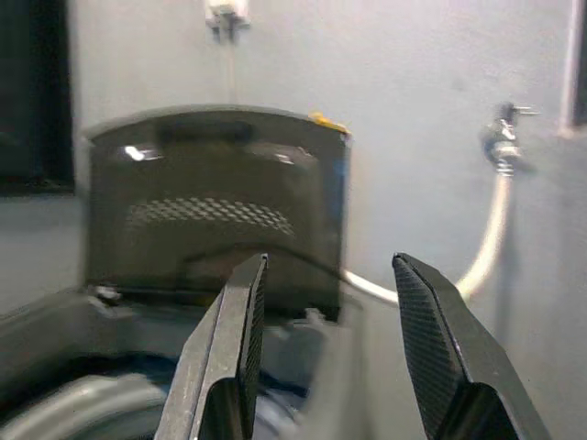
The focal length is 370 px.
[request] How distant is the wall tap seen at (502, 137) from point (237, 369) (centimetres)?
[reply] 69.9 centimetres
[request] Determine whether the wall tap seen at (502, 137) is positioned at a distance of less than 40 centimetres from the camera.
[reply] no
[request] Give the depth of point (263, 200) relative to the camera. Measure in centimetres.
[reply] 56.5 centimetres
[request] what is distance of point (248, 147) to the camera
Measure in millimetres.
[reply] 563 millimetres
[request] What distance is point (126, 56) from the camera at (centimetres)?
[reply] 82.6 centimetres
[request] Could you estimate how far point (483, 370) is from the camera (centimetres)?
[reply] 6.8 centimetres
